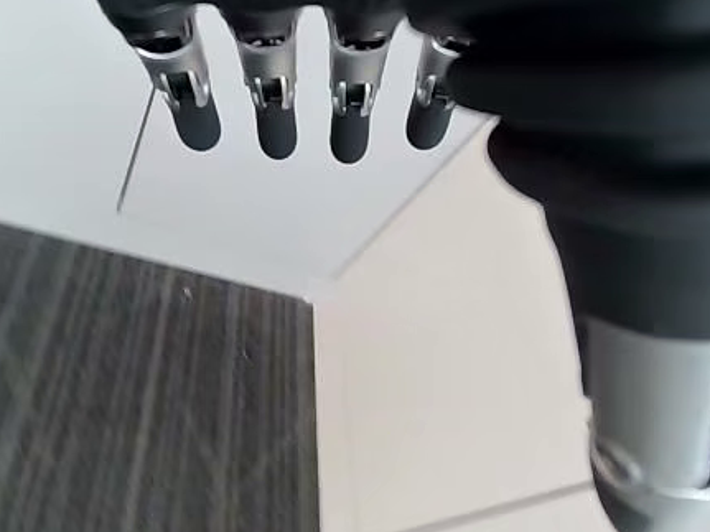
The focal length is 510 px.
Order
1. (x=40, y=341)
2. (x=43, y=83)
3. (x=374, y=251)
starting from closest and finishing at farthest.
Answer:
(x=43, y=83)
(x=40, y=341)
(x=374, y=251)

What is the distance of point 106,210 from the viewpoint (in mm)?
698

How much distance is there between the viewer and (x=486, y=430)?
0.490 meters

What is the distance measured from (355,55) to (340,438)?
667 millimetres

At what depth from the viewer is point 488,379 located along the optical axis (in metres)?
0.503

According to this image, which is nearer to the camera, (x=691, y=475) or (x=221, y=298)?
(x=691, y=475)

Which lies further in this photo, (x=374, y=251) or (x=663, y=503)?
(x=374, y=251)

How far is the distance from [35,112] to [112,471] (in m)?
0.423

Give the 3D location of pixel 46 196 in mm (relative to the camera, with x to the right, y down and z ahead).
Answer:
(-407, -92, 665)

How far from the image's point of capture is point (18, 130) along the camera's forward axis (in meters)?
0.580

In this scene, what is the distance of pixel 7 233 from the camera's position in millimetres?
681

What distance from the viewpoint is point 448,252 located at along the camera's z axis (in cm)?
60.8

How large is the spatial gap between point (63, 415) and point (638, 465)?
681mm

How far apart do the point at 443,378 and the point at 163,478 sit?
0.366 m

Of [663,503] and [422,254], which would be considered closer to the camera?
[663,503]

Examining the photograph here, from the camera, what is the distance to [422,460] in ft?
1.835

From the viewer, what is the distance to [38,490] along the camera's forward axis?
0.558 m

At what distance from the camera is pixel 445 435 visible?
53.7 centimetres

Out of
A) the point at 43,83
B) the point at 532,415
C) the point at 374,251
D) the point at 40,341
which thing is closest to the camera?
the point at 532,415

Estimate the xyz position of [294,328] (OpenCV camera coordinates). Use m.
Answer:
(-0.102, 0.104, 0.844)

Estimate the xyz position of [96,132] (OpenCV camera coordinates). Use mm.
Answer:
(-302, -156, 587)

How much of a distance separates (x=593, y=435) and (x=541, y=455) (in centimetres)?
40.2

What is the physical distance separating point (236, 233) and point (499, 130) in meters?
0.712
